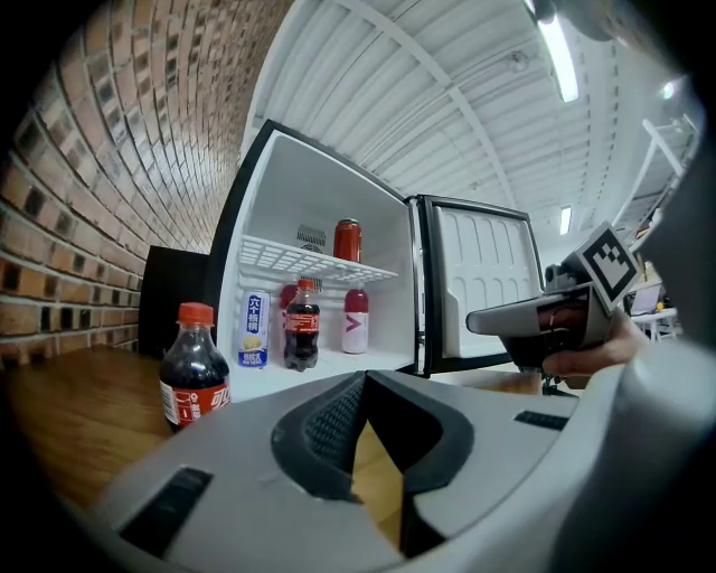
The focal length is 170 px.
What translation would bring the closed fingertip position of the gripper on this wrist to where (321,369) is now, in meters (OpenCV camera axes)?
(-0.078, 0.103, 0.178)

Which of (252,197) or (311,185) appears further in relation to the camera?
(311,185)

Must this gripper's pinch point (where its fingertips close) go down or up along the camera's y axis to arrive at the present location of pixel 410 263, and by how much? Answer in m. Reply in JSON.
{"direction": "up", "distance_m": 0.108}

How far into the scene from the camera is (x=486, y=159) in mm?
1575

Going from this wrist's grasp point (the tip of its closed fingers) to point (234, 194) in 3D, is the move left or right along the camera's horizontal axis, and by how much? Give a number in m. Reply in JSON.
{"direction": "left", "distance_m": 0.172}

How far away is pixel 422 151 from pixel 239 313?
2.359 metres

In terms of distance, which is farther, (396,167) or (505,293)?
(396,167)

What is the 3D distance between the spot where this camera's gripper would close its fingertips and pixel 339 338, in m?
0.380

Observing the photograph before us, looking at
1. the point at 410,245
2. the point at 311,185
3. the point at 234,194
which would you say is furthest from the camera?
the point at 410,245

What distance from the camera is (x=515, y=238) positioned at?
1.328 ft

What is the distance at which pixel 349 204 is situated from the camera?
429 mm

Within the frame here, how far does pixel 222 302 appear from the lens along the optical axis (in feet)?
0.527

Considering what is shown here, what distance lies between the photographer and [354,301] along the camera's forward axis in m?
0.423

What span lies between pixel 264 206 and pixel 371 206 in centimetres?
28.9

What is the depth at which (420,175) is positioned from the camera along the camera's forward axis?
6.634 ft

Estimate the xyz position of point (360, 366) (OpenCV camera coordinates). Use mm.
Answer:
(2, 166, 324)

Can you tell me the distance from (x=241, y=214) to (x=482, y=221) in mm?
568

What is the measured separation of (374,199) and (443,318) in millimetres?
340

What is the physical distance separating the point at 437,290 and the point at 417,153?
2.134m

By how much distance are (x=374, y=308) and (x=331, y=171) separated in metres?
0.367

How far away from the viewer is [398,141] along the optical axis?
1527mm

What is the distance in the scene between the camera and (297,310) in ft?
0.900

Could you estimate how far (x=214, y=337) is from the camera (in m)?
0.149

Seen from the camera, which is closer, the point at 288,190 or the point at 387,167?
the point at 288,190

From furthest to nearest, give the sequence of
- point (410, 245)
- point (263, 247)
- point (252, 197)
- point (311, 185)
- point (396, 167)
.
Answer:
point (396, 167) > point (410, 245) > point (311, 185) > point (263, 247) > point (252, 197)

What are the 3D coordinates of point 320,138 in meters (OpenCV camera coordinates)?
(-0.444, -1.662, 1.526)

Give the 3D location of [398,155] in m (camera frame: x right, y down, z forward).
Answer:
(0.472, -1.577, 1.720)
